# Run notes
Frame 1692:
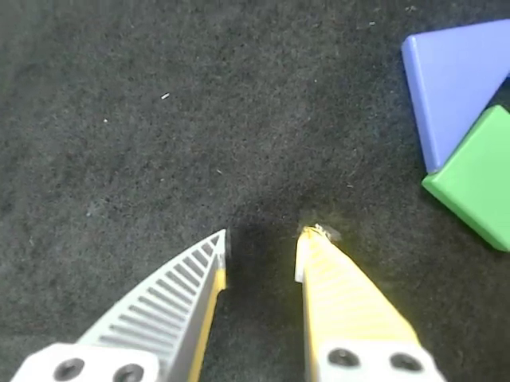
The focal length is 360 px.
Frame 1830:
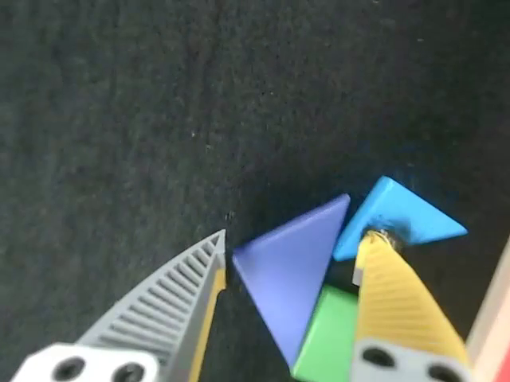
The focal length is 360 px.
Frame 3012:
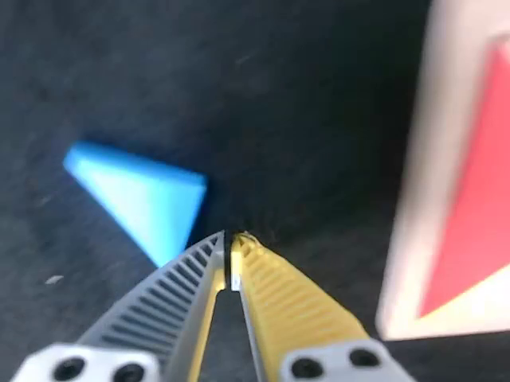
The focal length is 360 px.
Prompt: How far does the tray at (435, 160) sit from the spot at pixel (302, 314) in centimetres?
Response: 5.4

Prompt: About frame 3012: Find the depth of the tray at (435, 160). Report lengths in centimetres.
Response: 9.8

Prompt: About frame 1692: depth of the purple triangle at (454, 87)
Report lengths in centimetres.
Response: 12.2

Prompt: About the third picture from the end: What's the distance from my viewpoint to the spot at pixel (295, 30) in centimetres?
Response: 13.2

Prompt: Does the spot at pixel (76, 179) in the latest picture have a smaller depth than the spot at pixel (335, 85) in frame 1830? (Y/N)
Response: Y

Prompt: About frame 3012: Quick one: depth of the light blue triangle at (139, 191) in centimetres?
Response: 9.8

